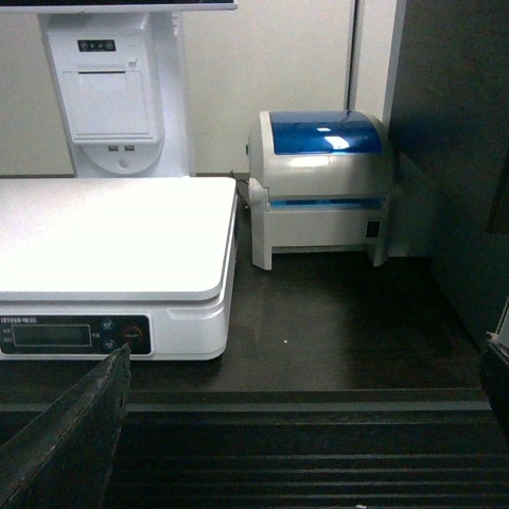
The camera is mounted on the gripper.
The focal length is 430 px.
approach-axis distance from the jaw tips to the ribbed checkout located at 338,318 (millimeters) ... 291
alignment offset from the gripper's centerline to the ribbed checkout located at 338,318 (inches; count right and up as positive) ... 2.8, -8.2
